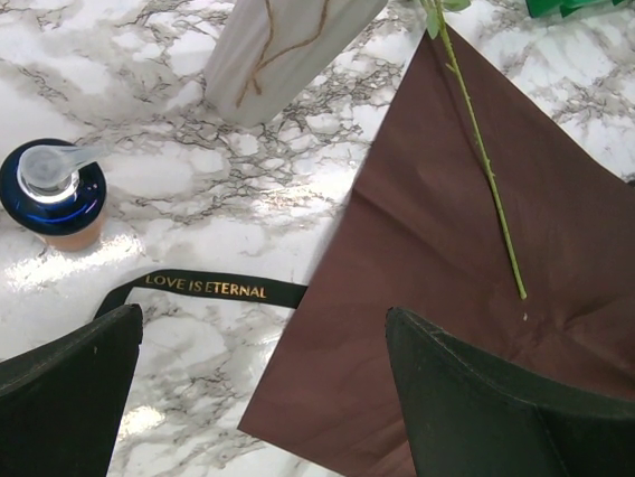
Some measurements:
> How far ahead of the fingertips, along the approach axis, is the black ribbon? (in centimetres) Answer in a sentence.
That'd be 16.7 centimetres.
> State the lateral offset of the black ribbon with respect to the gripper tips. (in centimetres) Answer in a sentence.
That's 4.9 centimetres left.
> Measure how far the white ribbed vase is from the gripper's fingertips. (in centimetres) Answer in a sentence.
The fingertips are 19.9 centimetres from the white ribbed vase.
